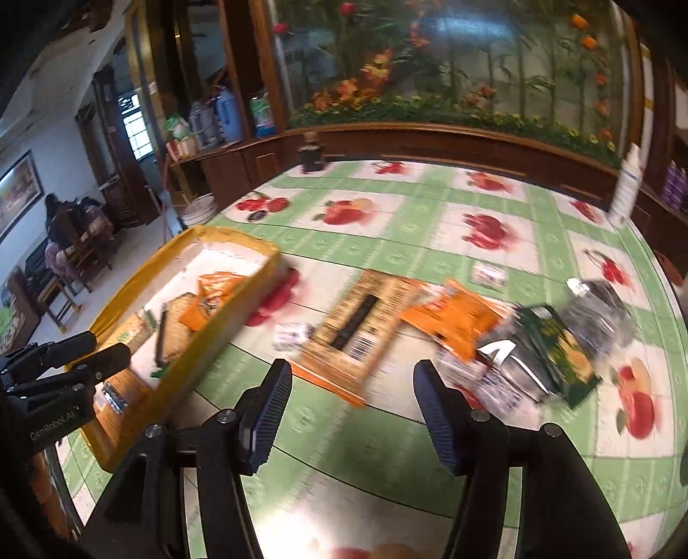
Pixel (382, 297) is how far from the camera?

9 in

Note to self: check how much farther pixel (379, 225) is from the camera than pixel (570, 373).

8 in

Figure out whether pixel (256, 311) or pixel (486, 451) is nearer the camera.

Pixel (486, 451)

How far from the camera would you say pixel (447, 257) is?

11 in

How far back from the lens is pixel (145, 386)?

7 in

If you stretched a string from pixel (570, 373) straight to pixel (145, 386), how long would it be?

14 in

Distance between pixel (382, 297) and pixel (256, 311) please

5 in

